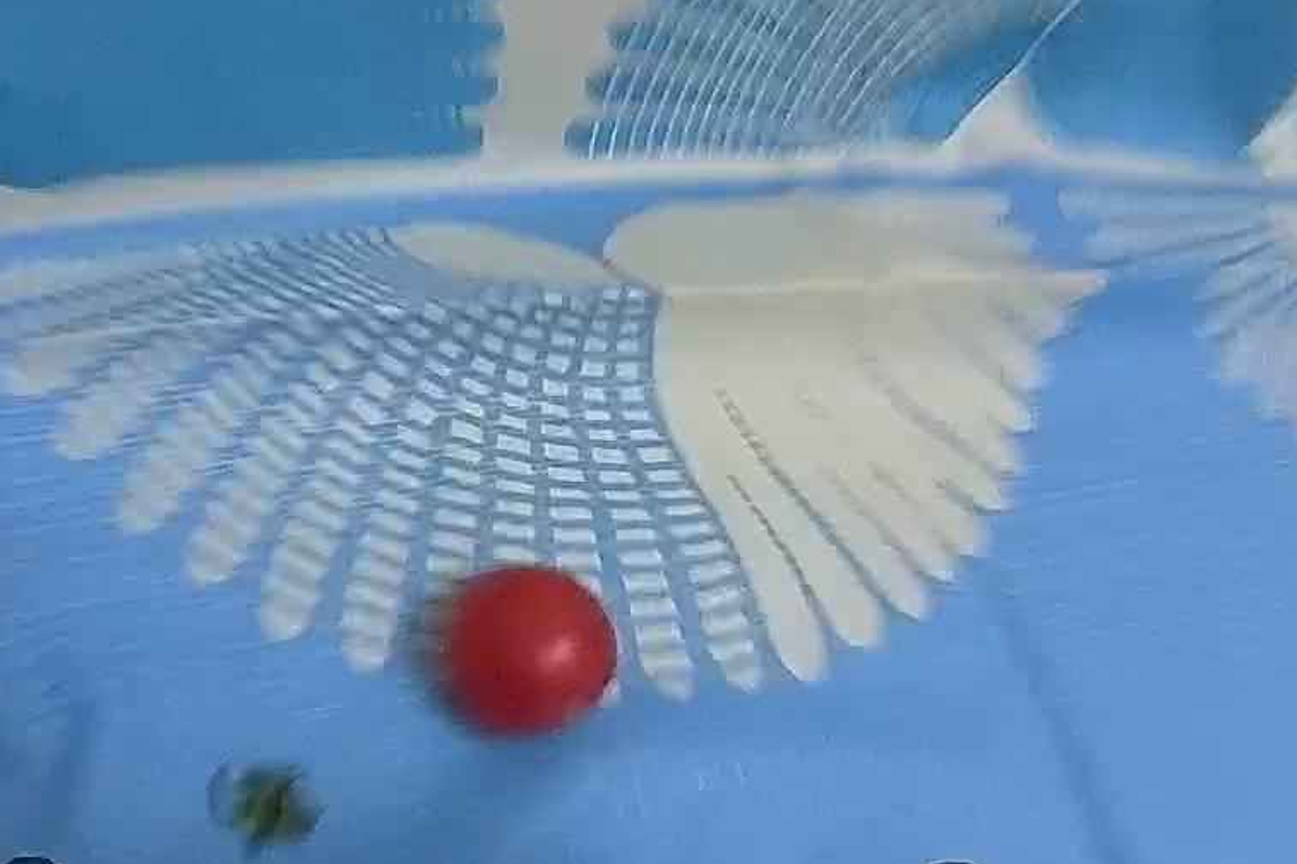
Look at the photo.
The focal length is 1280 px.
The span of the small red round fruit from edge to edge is 32 mm.
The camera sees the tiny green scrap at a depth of 226 mm.
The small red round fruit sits 231 mm from the camera.
